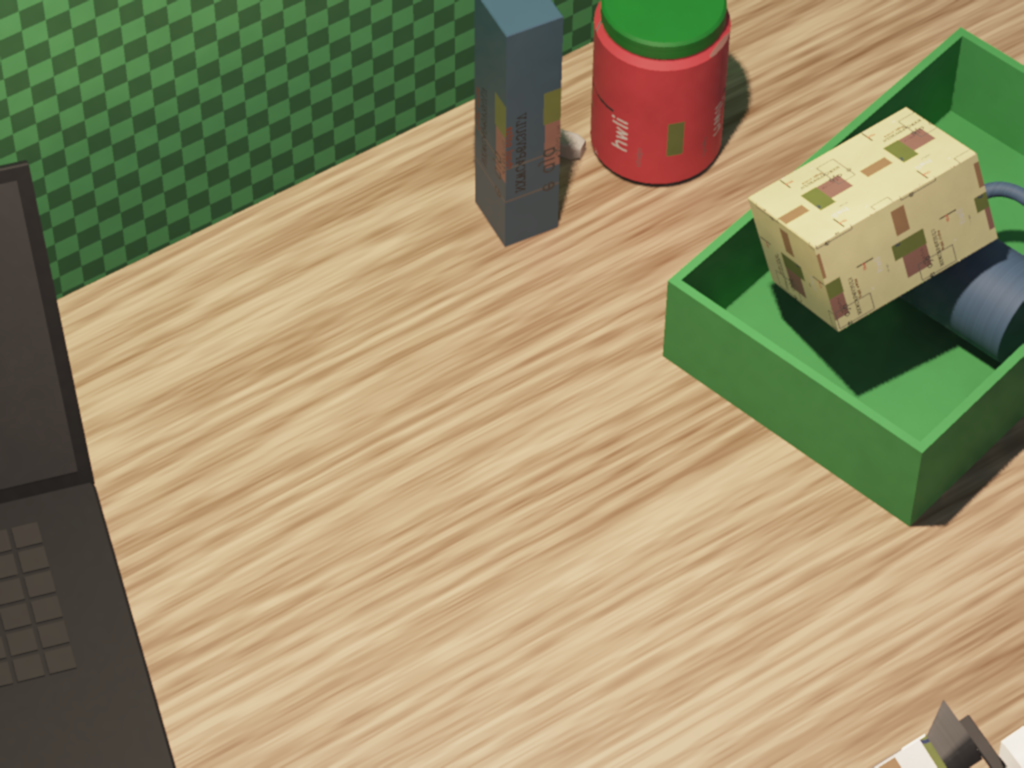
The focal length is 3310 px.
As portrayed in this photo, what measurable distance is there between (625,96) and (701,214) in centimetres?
10.2

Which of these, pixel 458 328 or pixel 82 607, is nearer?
pixel 82 607

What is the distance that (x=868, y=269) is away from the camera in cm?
202.1

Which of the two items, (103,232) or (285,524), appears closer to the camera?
(285,524)

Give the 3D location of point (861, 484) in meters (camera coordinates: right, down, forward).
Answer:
(0.216, 0.062, 2.045)

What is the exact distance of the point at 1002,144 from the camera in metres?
2.231

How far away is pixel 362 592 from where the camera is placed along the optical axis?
2002 millimetres

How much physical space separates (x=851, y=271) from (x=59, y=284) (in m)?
0.598

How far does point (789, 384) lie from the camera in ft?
6.672

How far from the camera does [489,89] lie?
208.7cm

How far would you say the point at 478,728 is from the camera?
1.942 metres

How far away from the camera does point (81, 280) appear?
2.317 m

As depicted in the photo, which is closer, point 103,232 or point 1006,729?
point 1006,729

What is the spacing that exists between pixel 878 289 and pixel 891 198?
0.195 ft

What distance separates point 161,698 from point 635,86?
50.8cm

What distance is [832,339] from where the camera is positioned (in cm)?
212.4

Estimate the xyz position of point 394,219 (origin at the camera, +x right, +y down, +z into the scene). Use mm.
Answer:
(-78, -109, 2190)

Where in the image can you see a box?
(873,218)
